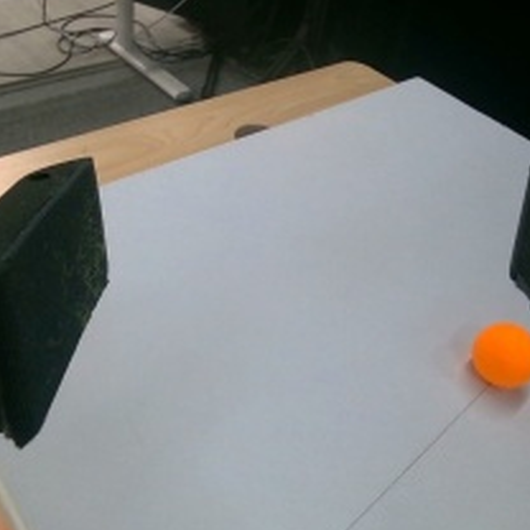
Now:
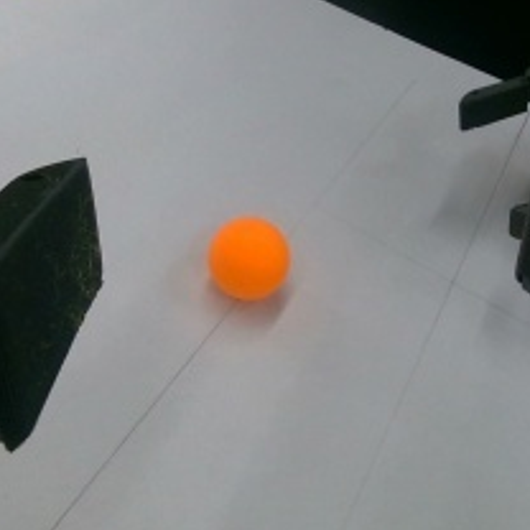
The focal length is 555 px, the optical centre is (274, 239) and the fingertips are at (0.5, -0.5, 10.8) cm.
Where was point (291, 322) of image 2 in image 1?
out of view
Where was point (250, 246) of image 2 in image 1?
[508, 345]
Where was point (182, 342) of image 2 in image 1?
[445, 408]
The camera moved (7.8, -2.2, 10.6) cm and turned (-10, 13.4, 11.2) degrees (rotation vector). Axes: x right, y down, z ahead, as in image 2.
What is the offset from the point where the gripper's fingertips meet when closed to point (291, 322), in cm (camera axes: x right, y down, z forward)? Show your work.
Match in image 1: out of view, so can't triangulate
Depth by eye ≈ 27.7 cm
Right of the camera = (x − centre x) × depth / focal length = (291 − 274) × 27.7 / 555 = 0.8 cm
Down from the camera = (y − centre y) × depth / focal length = (322 − 239) × 27.7 / 555 = 4.1 cm
From the fingertips = (right, down, depth) − fingertips = (0.8, 4.1, 27.7) − (0.5, -0.5, 10.8) = (0.3, 4.6, 16.9) cm
Is that point where the fingertips would close? no
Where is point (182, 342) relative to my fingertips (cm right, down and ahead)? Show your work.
Match in image 1: (445, 408)
Lens distortion: small
Corrected for the turn = (445, 408) rotated by (10, -13.4, -11.2) degrees = (325, 280)
Disparity in x = 325 − 182 = 143 px
Pixels from centre = 325 − 274 = 51 px
Depth = (focal length × move right − pixels from centre × move ahead) / disparity = (555 × 7.8 − 51 × 10.6) / 143 = (4329 − 540.6) / 143 = 3788.4 / 143 = 26.5 cm
Right of the camera = (x − centre x) × depth / focal length = (182 − 274) × 26.5 / 555 = -4.4 cm
Down from the camera = (y − centre y) × depth / focal length = (342 − 239) × 26.5 / 555 = 4.9 cm
From the fingertips = (right, down, depth) − fingertips = (-4.4, 4.9, 26.5) − (0.5, -0.5, 10.8) = (-4.9, 5.4, 15.7) cm
Is that point where the fingertips would close? no
